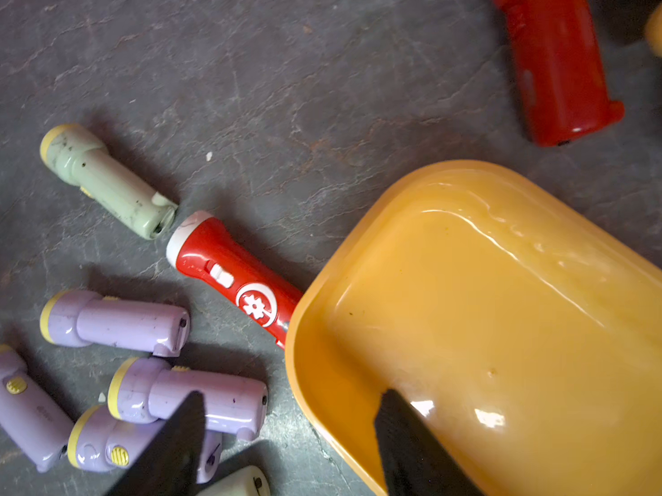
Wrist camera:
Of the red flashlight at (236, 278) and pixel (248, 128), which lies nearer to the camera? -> The red flashlight at (236, 278).
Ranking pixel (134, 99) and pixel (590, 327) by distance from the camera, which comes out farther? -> Pixel (134, 99).
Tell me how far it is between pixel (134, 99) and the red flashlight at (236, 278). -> 8 inches.
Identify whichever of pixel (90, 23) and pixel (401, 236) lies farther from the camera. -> Pixel (90, 23).
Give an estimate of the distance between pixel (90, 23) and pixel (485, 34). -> 14 inches.
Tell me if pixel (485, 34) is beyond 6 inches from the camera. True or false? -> True.
